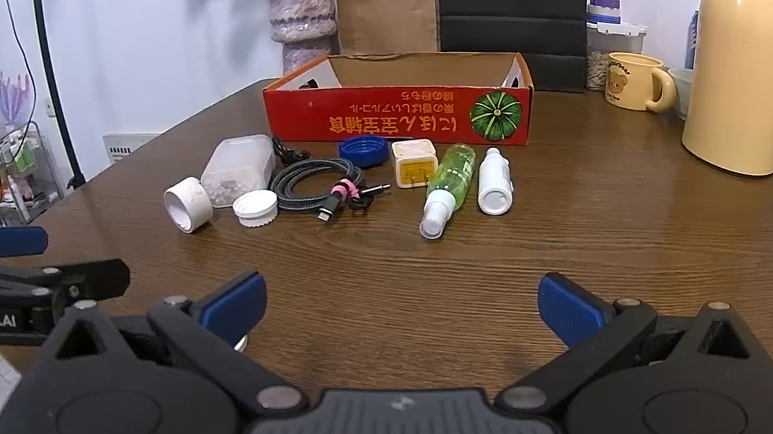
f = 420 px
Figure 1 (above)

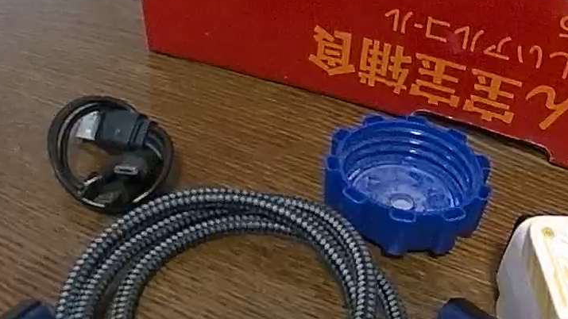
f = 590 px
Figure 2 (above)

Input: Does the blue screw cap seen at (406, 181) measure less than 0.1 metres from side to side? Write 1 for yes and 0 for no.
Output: 1
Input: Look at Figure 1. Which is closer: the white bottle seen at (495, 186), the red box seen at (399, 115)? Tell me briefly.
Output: The white bottle is nearer the lens.
